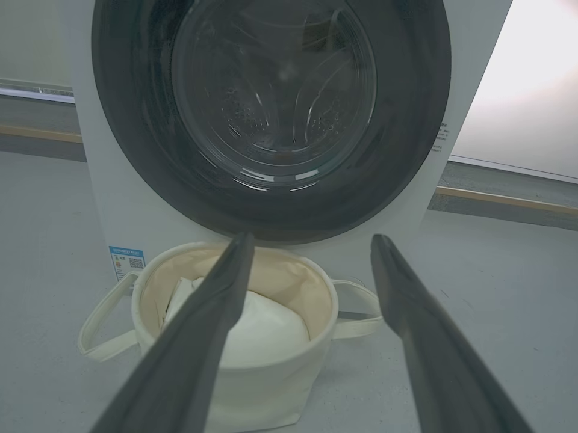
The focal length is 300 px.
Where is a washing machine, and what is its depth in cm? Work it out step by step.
Pixel: (271, 109)
Edges: (83, 142), (453, 142)
Apparent span = 453 - 83 = 370 px
Physical span: about 60.8 cm
Depth = focal length * physical span / apparent span = 300 * 60.8 / 370 = 49.3 cm
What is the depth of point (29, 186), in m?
1.008
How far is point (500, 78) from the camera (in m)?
1.354
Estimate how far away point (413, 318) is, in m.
0.072
